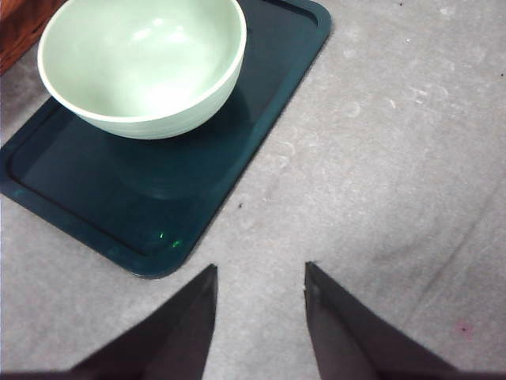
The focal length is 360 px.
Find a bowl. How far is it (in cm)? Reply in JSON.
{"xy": [143, 69], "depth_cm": 28.3}
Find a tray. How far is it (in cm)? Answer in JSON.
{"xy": [139, 199], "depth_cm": 24.9}
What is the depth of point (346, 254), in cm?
23.5
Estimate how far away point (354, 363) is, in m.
0.08
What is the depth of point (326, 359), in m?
0.10
